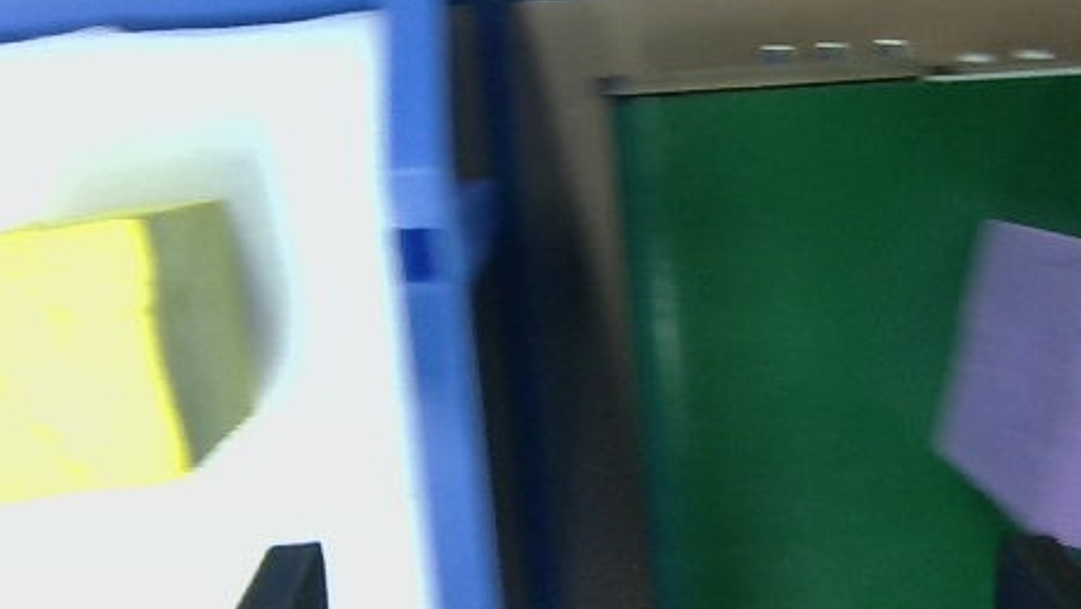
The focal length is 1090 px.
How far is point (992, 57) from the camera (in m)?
0.335
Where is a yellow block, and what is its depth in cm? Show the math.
Pixel: (81, 350)
Opposite edges: (59, 225), (100, 487)
Span in pixels = √((100 - 59)² + (487 - 225)²) = 265 px
True span ≈ 6.1 cm
Distance from the camera = focal length × true span / span in pixels = 1090 × 6.1 / 265 = 25.1 cm
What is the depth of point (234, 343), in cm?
29.6
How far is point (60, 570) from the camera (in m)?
0.310
